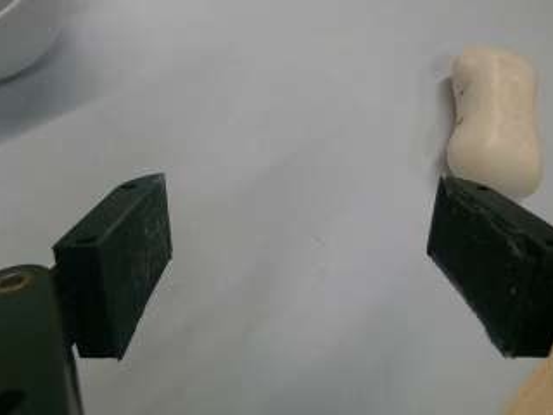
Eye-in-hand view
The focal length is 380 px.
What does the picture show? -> Two black gripper fingers are open over a pale grey surface, with a cream-coloured, bar-like object at the right and part of a white rounded object at the top left.
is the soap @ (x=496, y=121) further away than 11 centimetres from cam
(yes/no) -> yes
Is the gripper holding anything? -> No, it's empty
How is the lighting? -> Dim and soft, with faint shadows
